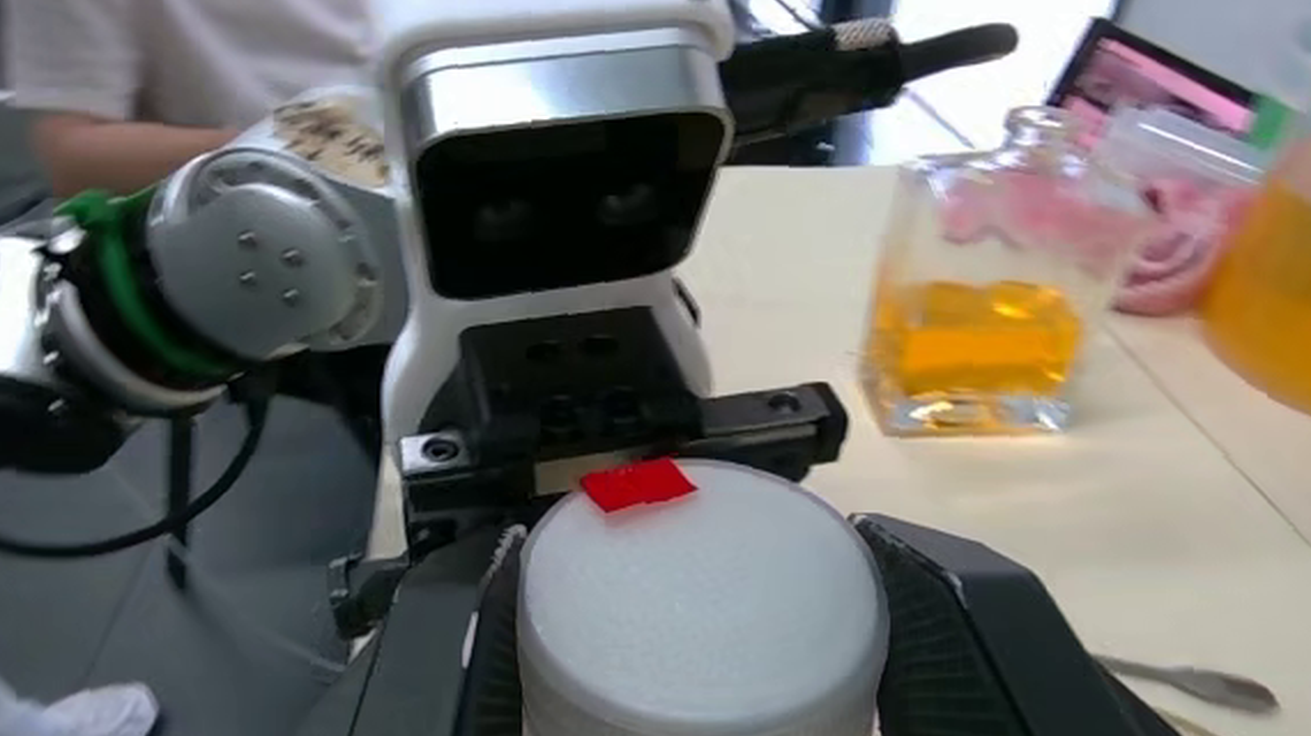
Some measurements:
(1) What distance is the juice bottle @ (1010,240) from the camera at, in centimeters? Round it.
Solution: 38 centimeters
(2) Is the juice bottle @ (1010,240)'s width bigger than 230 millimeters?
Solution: no
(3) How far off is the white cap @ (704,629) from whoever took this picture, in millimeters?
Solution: 84 millimeters
